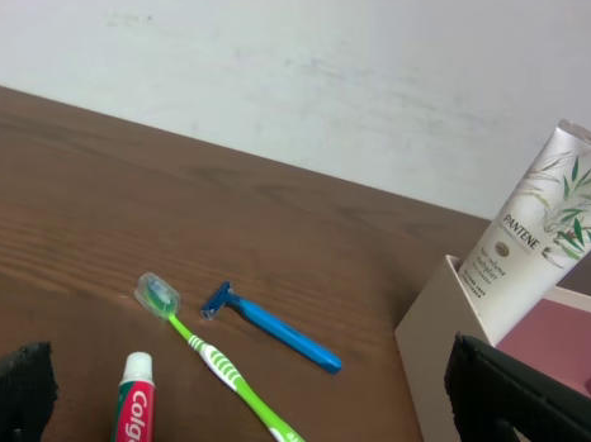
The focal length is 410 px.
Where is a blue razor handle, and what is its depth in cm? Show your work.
Position in the image: (258, 315)
Edge pixels: (229, 297), (339, 368)
Size in the image = sqrt((339 - 229)**2 + (368 - 297)**2) = 131 px
Physical size ~ 10.0 cm
Distance from the camera = focal length * physical size / size in the image = 410 * 10.0 / 131 = 31.3 cm
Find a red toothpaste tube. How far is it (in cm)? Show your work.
Position in the image: (136, 386)
Edge pixels: (119, 396), (154, 397)
Size in the image = sqrt((154 - 119)**2 + (397 - 396)**2) = 35 px
Physical size ~ 1.9 cm
Distance from the camera = focal length * physical size / size in the image = 410 * 1.9 / 35 = 22.3 cm
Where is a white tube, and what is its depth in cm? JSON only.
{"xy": [578, 190], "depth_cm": 23.8}
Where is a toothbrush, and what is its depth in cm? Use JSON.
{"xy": [156, 295], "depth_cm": 31.5}
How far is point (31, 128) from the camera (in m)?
0.51
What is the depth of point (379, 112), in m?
0.58
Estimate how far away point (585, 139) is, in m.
0.24
